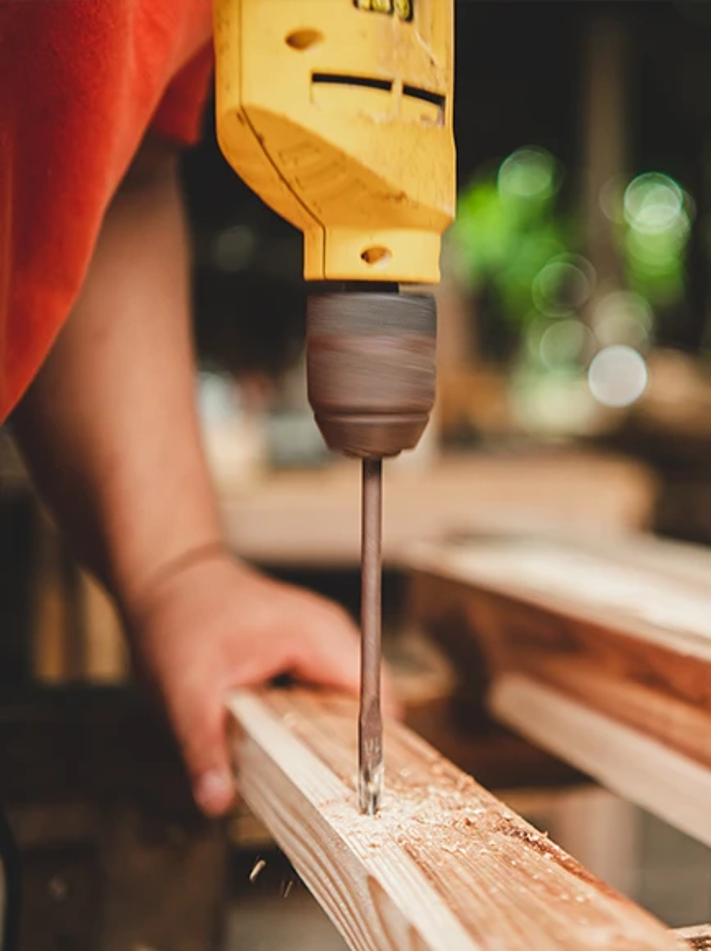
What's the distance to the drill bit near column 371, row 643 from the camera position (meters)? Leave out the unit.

0.53

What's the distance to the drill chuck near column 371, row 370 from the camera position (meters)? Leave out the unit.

0.51

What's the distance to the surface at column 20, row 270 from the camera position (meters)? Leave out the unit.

0.62

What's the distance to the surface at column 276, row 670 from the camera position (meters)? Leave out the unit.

0.67

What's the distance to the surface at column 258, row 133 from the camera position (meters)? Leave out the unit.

0.50

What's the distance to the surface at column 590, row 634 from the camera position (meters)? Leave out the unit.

0.66

